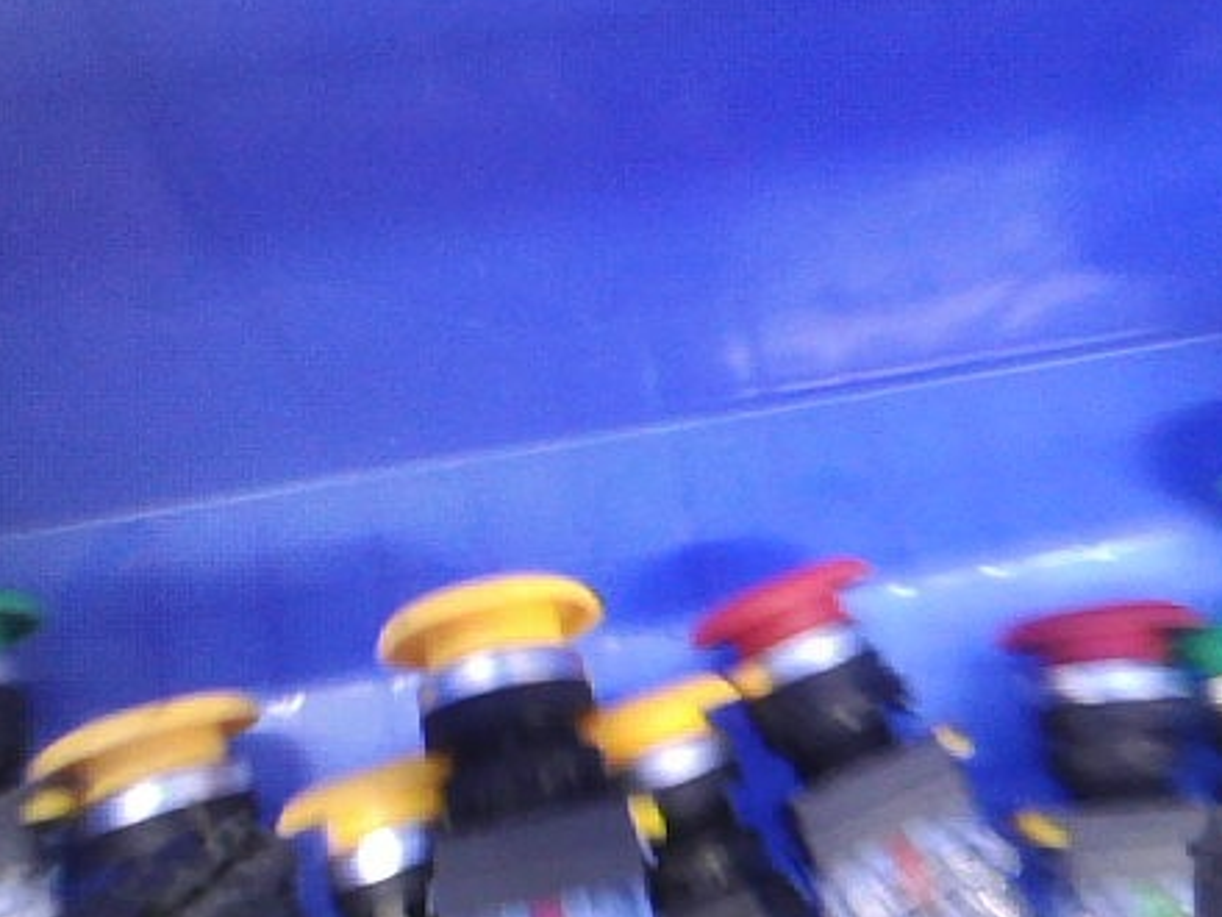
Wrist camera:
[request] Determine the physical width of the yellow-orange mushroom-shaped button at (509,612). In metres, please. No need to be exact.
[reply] 0.01 m
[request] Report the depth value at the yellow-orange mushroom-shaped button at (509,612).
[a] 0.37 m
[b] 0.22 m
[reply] [b]
